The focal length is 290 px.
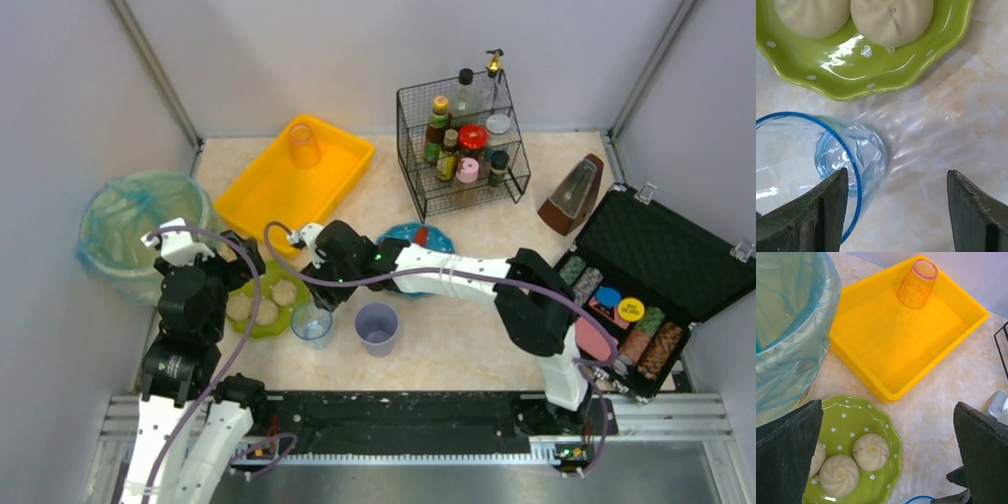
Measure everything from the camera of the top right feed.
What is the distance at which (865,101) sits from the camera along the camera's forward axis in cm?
24.2

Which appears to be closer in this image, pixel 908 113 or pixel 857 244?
pixel 908 113

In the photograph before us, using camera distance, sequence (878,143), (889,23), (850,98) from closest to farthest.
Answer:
(889,23) < (850,98) < (878,143)

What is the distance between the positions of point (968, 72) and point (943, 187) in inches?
3.63

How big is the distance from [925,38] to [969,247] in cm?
15.6

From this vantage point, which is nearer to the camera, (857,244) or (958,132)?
(958,132)

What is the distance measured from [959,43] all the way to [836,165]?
138 mm

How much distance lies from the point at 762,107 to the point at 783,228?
215 millimetres

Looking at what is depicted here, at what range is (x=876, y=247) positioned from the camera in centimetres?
24.9

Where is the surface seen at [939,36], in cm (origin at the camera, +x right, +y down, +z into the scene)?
(4.1, -6.3, 20.6)

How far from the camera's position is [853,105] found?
24.5 centimetres

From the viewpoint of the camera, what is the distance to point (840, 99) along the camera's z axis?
0.222 m

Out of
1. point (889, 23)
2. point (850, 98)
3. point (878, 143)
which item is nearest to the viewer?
point (889, 23)

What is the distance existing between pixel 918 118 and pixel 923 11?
7.9cm

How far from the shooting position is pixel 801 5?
20.4cm

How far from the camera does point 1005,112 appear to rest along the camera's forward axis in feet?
0.692

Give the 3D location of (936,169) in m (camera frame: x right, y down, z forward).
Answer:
(0.044, 0.035, 0.229)

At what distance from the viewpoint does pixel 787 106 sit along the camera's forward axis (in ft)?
0.864

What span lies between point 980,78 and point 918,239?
0.140 meters

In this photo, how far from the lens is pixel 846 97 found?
221mm

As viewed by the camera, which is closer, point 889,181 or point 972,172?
point 972,172

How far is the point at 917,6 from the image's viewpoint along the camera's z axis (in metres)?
0.187

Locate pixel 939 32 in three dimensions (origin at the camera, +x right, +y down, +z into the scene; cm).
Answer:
(4.1, -6.6, 20.6)
